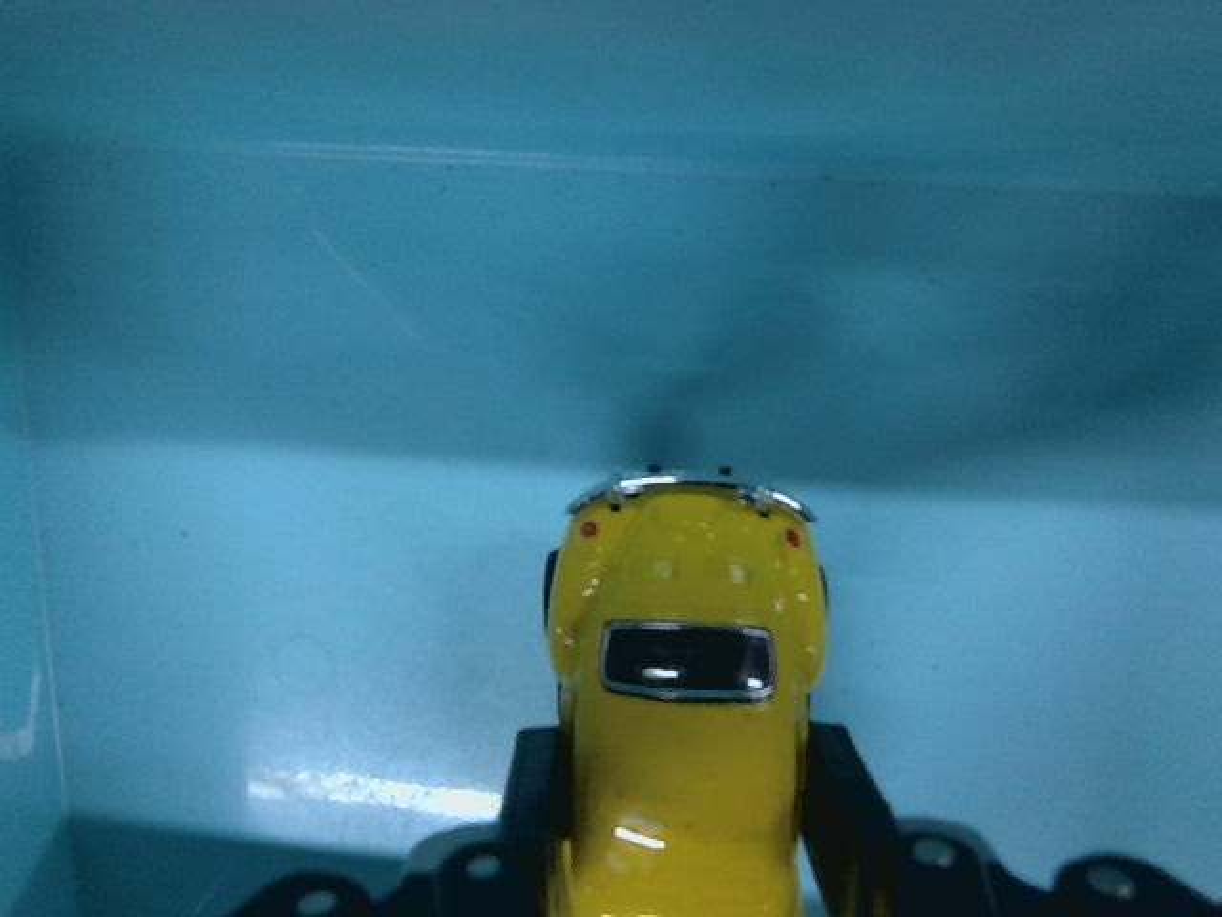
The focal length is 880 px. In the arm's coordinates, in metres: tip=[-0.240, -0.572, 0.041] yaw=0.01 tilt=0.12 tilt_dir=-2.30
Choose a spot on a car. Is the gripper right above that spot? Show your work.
Car: pixel (684, 587)
Where the gripper would land: (682, 784)
Gap right in the image ≈ 0.000 m
Gap up in the image ≈ 0.041 m
Image right, in the arm's axes = (cos(yaw), sin(yaw)) = (cos(0.01), sin(0.01)) = (1.000, 0.010)
Image up, in the arm's axes = (-sin(yaw), cos(yaw)) = (-0.010, 1.000)
Move = gap right × image right + gap up × image up = 0.000 × (1.000, 0.010) + 0.041 × (-0.010, 1.000) = (0.000, 0.041) m
New position = tip + move = (-0.240, -0.572) + (0.000, 0.041) = (-0.240, -0.531) m
Length of the move = √(0.000² + 0.041²) = 0.041 m
Lined up (within 0.02 m)? 0.041 ≥ 0.02, so no
